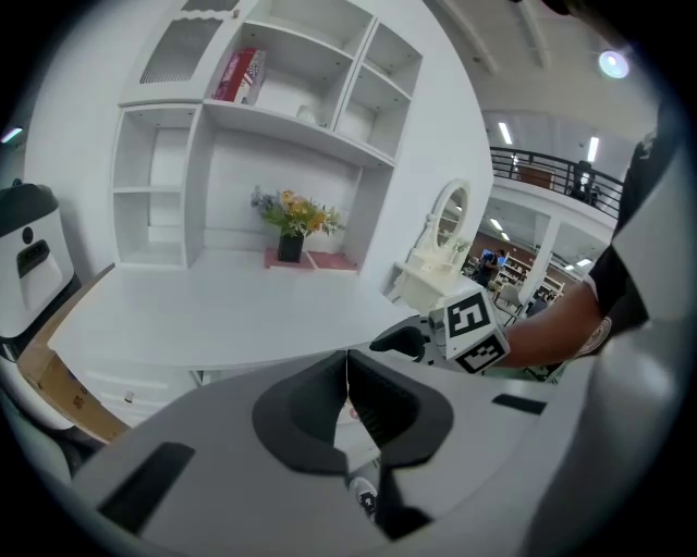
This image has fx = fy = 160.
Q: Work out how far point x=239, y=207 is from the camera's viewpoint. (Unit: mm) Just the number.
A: 609
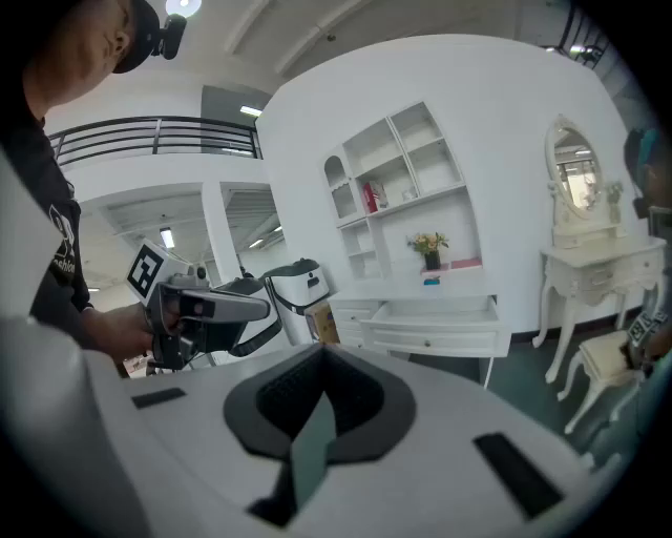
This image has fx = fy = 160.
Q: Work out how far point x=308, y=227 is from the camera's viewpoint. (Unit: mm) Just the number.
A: 1925
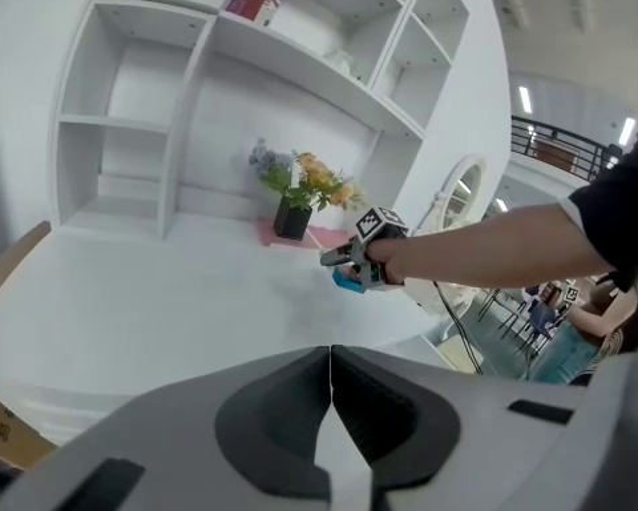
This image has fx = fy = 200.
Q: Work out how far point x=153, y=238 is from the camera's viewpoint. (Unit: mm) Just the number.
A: 418
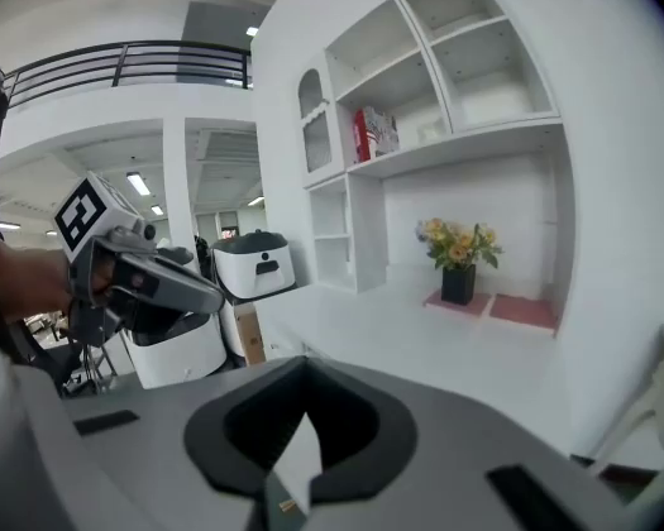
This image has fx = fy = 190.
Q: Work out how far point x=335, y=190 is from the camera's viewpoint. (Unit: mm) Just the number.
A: 981
